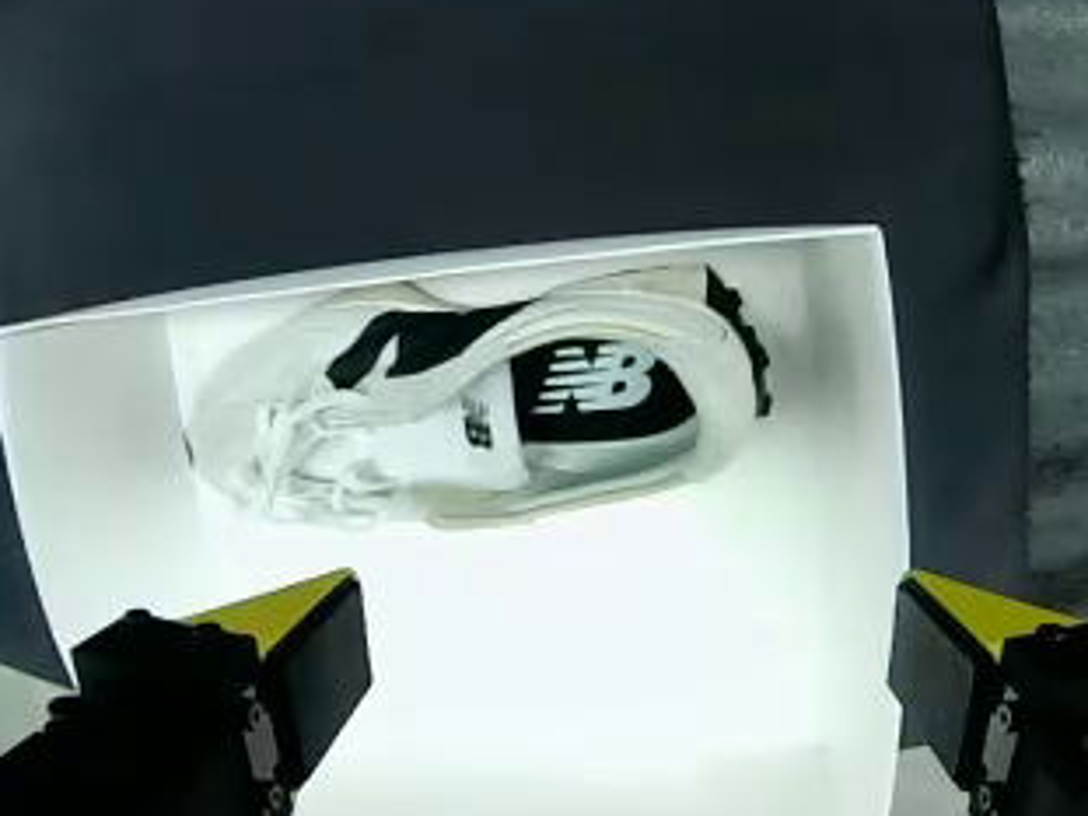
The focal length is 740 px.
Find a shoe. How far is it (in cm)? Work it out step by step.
Location: (397, 400)
Edges: (471, 308), (485, 525)
Span in the image = sqrt((485 - 471)^2 + (525 - 308)^2) = 217 px
True span: about 8.9 cm
Distance = focal length * true span / span in the image = 740 * 8.9 / 217 = 30.4 cm
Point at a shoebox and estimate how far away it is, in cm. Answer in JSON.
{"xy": [620, 726], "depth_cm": 37.9}
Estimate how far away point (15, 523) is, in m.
0.420
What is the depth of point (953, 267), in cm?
34.3
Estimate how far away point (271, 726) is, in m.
0.070
